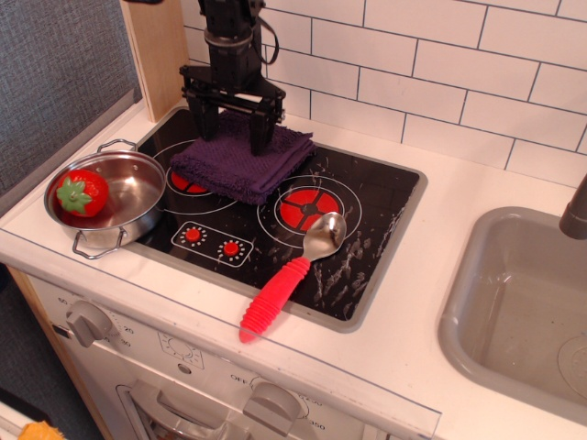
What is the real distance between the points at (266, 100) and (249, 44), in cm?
5.0
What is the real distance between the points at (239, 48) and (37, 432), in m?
0.323
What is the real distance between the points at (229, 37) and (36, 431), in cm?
32.2
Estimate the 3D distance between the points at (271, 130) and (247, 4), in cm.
12.5
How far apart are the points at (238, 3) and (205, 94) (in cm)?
10.2
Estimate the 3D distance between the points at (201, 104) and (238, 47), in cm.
7.7
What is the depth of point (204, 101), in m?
0.511
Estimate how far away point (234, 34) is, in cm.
45.3
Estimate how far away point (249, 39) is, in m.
0.462
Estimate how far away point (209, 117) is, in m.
0.535
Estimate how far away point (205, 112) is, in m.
0.525
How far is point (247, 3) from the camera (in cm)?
43.7
